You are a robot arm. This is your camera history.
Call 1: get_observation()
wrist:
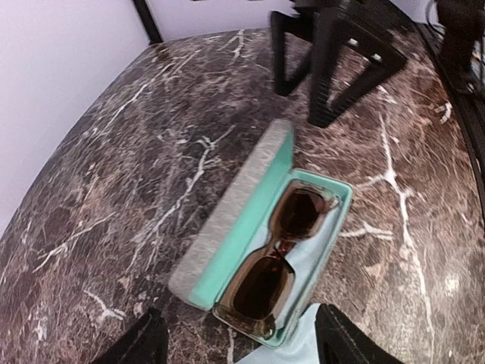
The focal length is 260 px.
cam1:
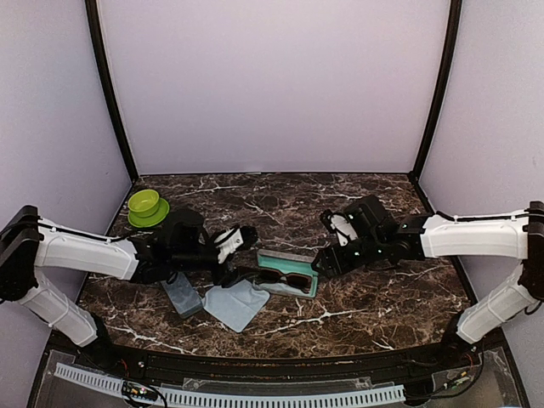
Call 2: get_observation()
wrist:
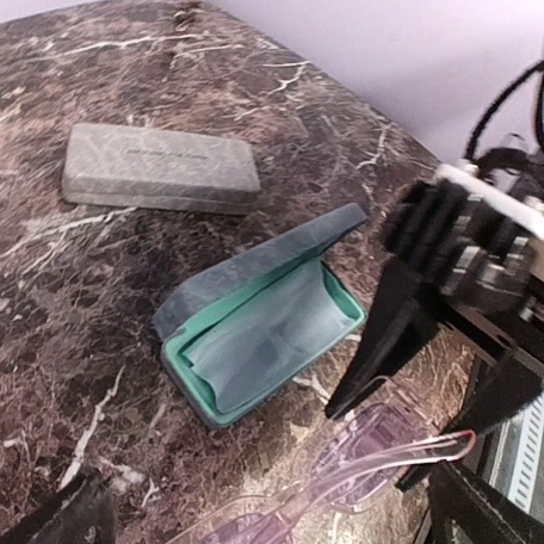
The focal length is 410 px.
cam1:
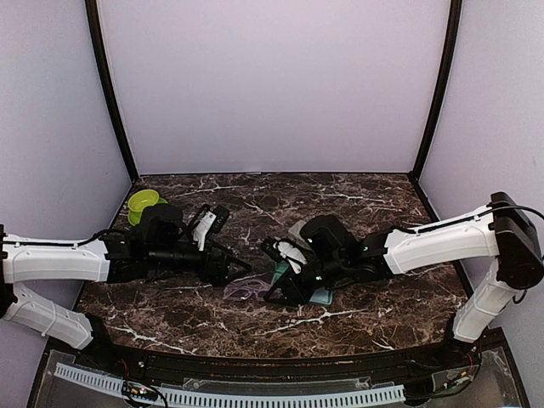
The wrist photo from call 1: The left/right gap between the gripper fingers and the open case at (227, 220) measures 0.8 centimeters left.
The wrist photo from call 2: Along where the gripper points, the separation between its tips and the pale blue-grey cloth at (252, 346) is 17.0 centimeters.
